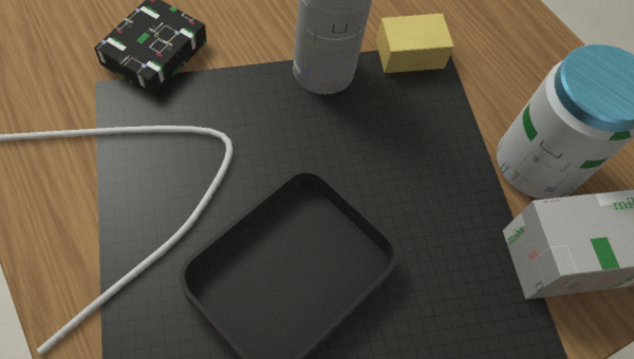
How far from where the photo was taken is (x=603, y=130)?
45.0cm

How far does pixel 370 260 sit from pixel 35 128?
34.8 centimetres

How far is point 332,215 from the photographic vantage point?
522 millimetres

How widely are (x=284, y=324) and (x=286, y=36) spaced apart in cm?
31.6

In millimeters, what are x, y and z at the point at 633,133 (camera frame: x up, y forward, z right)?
(35, 458, 242)

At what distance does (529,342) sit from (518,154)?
16.3 centimetres

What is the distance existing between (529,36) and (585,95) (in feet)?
0.741

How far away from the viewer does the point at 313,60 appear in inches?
21.53

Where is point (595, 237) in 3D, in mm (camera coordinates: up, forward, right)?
(-46, 466, 219)

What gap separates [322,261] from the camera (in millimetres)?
500

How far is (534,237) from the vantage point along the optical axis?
0.481 m

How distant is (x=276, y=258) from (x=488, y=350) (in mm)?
193

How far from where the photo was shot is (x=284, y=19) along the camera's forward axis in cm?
63.2

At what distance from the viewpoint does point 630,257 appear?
46.1 centimetres

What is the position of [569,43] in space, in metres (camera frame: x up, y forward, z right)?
(0.149, 0.650, 0.276)

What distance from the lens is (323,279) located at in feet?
1.617

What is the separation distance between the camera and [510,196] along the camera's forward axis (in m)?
0.553
